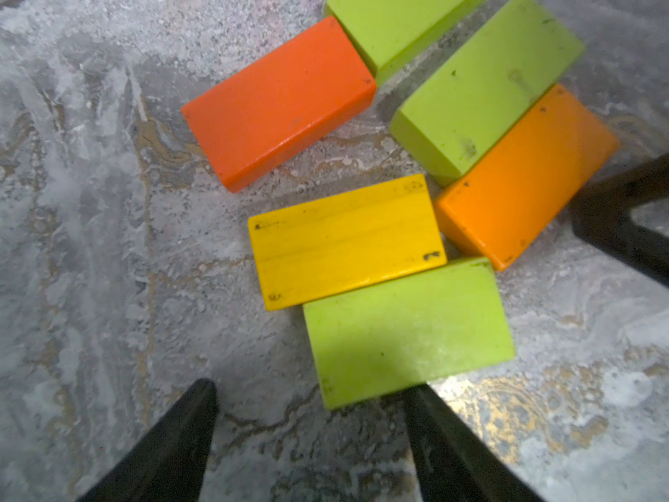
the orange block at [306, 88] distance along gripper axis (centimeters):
3.9
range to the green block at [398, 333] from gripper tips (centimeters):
3.7
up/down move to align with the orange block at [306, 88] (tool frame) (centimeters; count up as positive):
8.7
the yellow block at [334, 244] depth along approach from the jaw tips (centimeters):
1.4
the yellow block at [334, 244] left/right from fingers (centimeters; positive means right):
0.7
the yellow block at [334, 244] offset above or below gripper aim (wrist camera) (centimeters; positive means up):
4.7
